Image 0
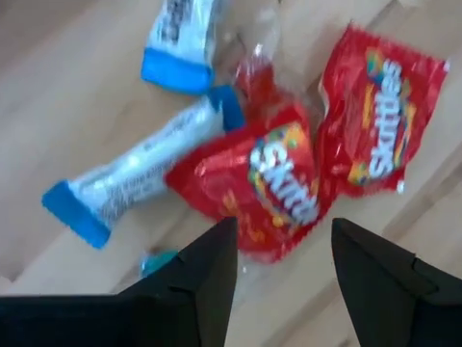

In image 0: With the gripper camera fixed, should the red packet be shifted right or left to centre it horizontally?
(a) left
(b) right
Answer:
(a) left
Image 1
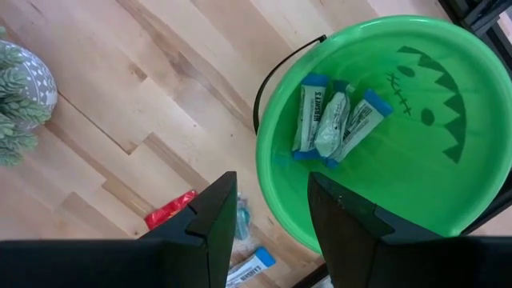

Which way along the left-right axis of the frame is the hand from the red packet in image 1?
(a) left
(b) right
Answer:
(b) right
